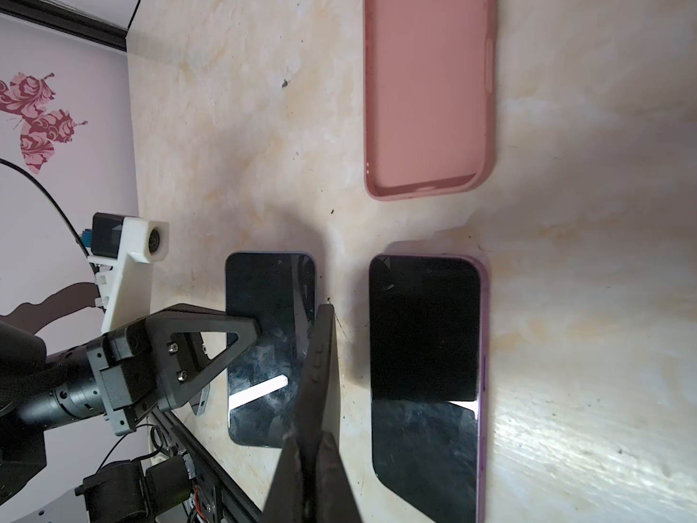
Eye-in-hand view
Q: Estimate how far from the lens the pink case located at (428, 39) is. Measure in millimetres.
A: 173 millimetres.
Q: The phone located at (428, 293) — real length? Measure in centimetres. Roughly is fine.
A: 14 centimetres.
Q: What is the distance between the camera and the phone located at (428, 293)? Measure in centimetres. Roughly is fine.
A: 18 centimetres.
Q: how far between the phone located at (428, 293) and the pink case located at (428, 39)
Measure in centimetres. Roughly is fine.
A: 13 centimetres.
